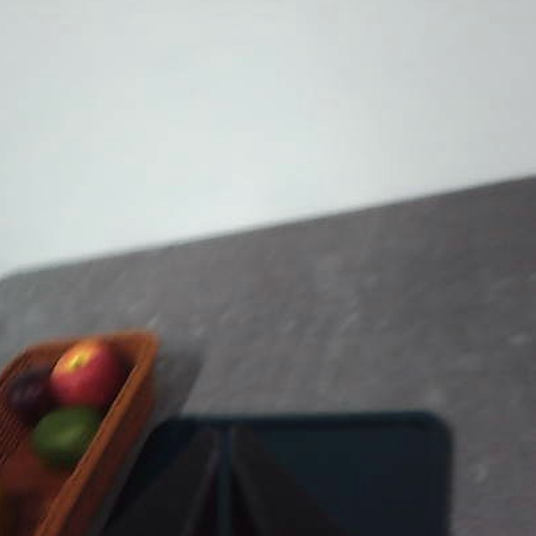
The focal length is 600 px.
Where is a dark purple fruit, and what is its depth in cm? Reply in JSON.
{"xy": [30, 397], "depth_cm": 59.5}
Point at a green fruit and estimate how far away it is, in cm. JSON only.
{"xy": [63, 436], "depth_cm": 53.4}
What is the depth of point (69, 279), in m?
0.949
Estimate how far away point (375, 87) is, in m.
0.682
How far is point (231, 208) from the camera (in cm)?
84.1
